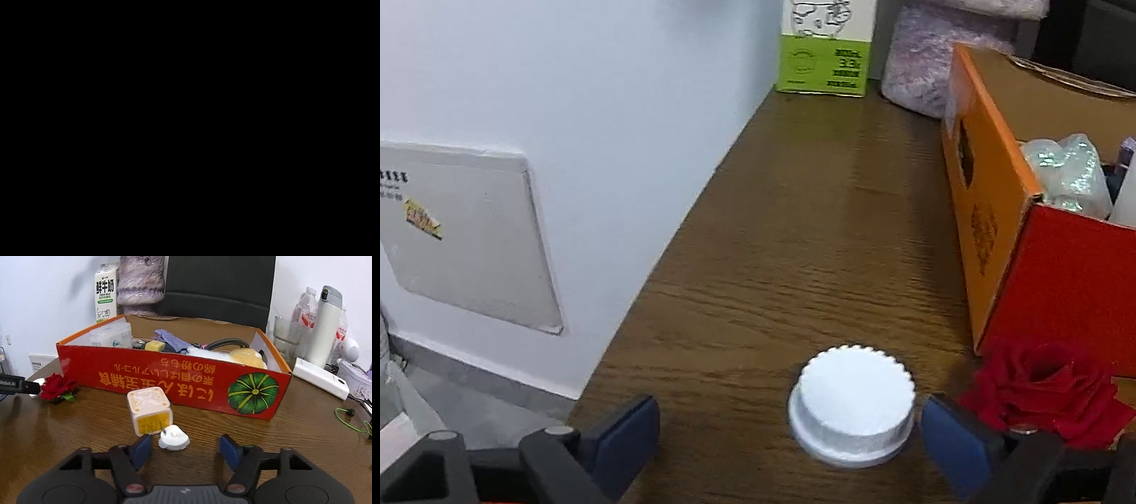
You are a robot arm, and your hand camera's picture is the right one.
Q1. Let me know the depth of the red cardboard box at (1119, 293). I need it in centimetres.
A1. 16.6

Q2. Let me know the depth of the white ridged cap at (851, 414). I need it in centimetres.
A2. 16.0

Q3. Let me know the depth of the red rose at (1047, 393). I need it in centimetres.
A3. 14.8

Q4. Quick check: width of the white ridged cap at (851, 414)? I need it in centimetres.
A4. 4.1

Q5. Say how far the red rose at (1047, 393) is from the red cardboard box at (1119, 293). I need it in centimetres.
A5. 5.2

